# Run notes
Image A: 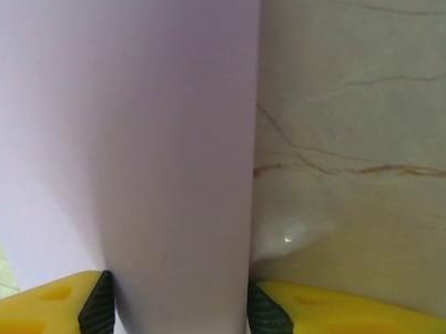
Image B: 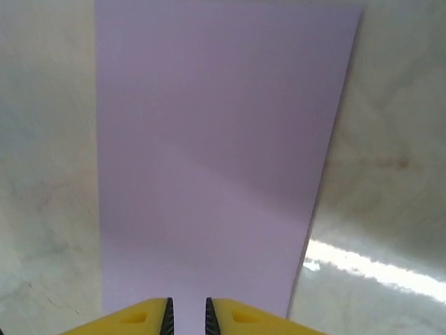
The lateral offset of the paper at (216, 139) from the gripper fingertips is 10 mm right.
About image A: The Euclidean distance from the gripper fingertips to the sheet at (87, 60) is 53 mm.
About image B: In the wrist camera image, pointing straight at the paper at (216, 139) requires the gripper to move up.
